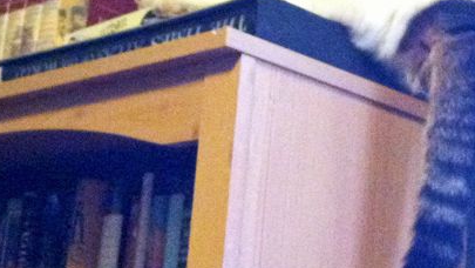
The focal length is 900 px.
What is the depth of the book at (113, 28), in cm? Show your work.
Edges: (66, 41), (158, 14)
Real size ~ 11.8 cm
Apparent size = sqrt((158 - 66)**2 + (41 - 14)**2) = 96 px
Distance from the camera = focal length * real size / apparent size = 900 * 11.8 / 96 = 110.6 cm
